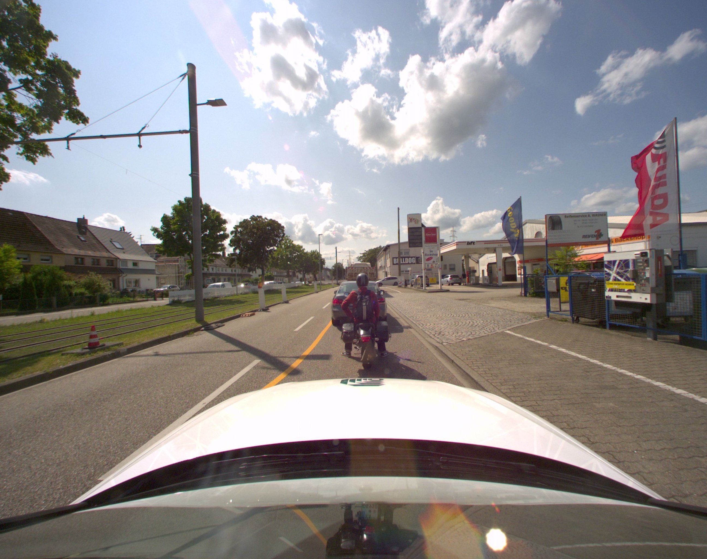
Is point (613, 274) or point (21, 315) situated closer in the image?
point (613, 274)

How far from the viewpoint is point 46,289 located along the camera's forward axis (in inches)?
913

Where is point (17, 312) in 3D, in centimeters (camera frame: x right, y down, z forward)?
(-2311, 232, 1795)

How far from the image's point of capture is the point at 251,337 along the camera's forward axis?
7345mm

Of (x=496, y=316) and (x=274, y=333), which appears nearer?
(x=274, y=333)

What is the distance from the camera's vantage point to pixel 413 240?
25.5 meters

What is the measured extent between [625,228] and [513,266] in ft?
119

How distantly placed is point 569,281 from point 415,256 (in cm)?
4279

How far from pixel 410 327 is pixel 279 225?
122 ft

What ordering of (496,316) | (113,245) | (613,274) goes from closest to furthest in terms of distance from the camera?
(613,274) < (496,316) < (113,245)

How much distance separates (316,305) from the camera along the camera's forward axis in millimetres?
15682

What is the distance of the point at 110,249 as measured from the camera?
37107 mm

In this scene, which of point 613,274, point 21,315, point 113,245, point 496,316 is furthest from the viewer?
point 113,245

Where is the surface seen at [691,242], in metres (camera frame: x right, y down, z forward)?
(25.58, -2.70, 20.33)

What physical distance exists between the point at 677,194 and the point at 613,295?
5.98 m

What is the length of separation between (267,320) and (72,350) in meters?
5.39

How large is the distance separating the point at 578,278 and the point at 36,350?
1460 cm

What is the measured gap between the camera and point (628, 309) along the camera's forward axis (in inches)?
219

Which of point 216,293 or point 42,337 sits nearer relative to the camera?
point 42,337

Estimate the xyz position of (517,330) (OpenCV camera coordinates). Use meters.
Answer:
(4.04, 1.32, 6.72)

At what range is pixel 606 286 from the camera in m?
5.88

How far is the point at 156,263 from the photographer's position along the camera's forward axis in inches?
1828

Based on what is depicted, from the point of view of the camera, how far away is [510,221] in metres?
16.7
